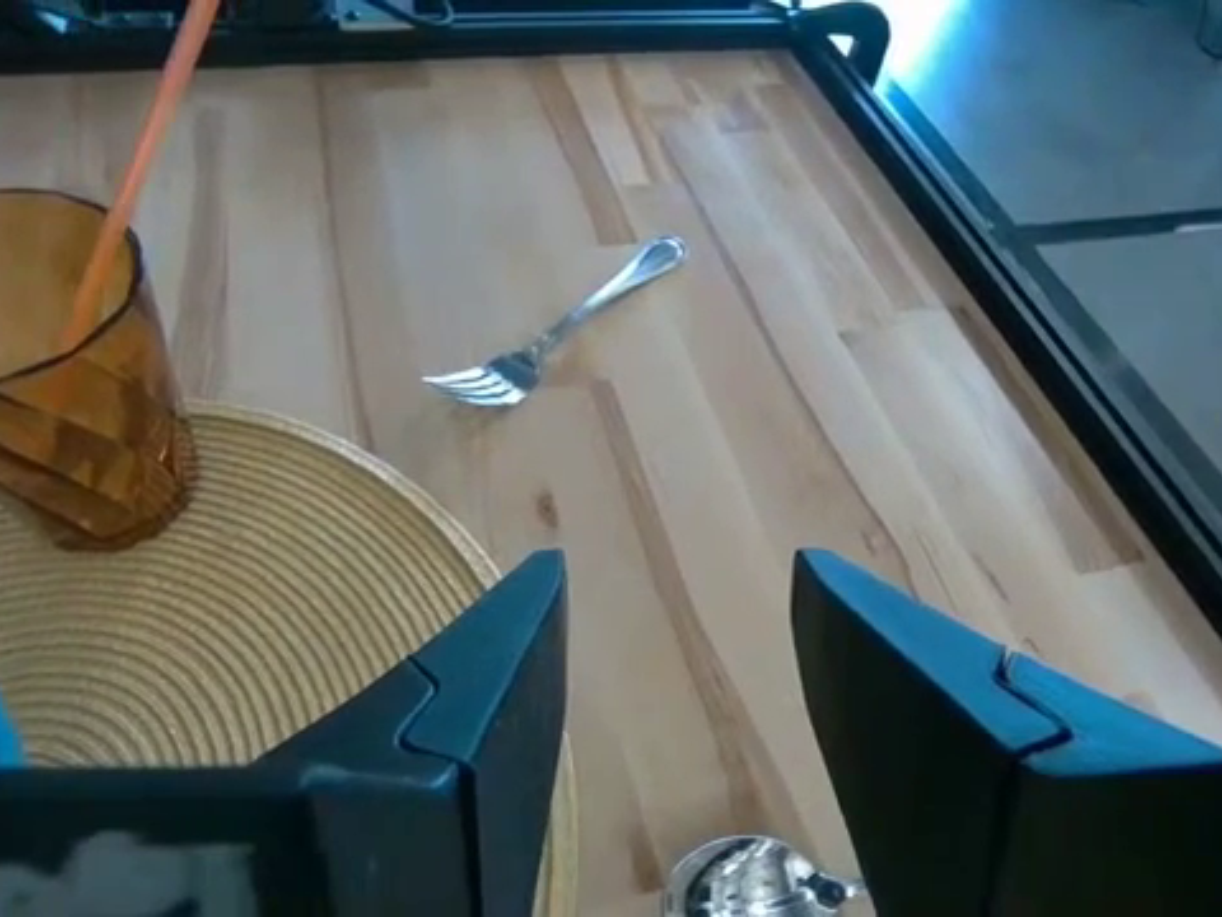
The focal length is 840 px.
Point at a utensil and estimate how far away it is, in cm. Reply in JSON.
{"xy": [744, 877], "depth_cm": 26.8}
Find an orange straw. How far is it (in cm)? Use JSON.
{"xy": [118, 215], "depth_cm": 26.2}
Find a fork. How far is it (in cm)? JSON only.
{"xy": [497, 383], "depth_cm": 39.6}
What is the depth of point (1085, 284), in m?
1.833
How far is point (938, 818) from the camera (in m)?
0.072
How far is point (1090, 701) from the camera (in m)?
0.068
